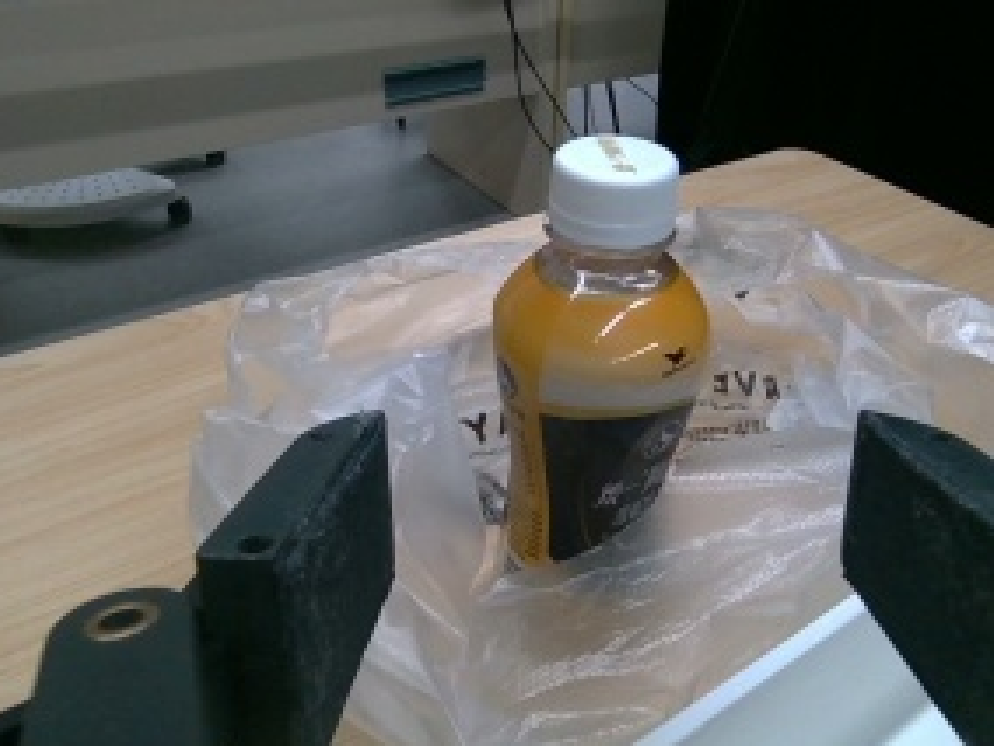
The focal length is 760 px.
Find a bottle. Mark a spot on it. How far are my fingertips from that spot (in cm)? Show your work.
Where the fingertips would meet: pixel (604, 471), depth ≈ 11.4 cm
Bottle: pixel (596, 306), depth ≈ 18.2 cm
Forward = object depth − fingertip depth = 18.2 − 11.4 = 6.8 cm
Right of the fingertips ≈ 0.4 cm
Down from the fingertips ≈ -3.5 cm
Total distance = √(forward² + right² + down²) = √(6.8² + 0.4² + (-3.5)²) = 7.7 cm
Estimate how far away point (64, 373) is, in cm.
37.3
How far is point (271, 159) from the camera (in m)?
2.053
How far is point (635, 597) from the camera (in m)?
0.178
